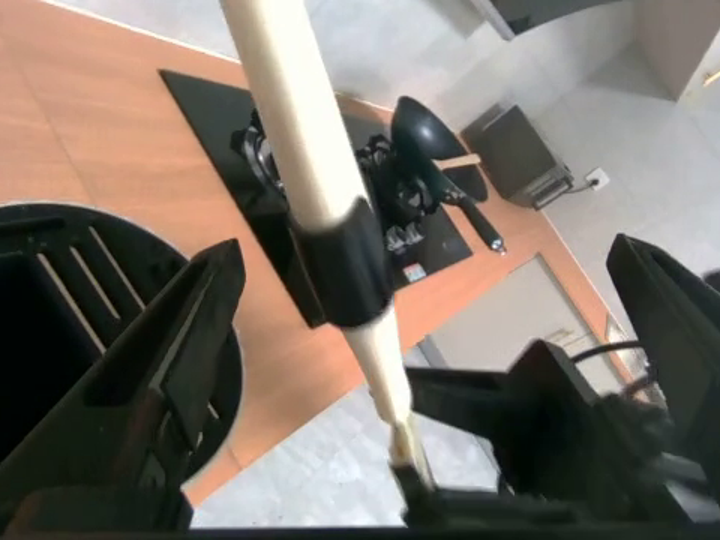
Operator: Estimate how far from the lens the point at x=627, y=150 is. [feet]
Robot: Around 6.2 ft
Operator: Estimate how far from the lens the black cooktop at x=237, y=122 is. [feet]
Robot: Around 2.5 ft
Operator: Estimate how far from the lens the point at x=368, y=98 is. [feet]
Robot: Around 4.1 ft
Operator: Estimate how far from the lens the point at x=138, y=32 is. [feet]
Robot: Around 2.3 ft
